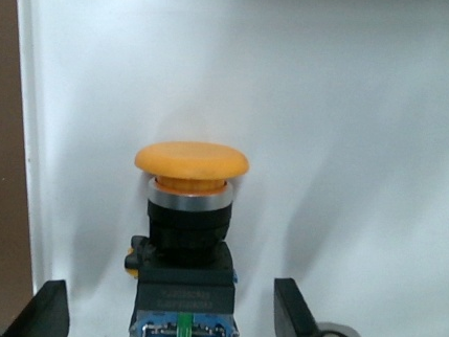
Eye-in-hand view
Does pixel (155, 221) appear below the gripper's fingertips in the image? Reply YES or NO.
NO.

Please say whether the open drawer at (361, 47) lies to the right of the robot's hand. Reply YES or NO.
YES.

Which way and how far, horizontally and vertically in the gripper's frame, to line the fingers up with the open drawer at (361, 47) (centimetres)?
8.2 cm to the right and 9.9 cm up.

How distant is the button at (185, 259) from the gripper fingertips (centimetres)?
1.8 cm.

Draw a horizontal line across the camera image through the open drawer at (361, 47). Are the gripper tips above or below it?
Below.

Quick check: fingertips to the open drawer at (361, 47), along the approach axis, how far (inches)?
0.8 in.

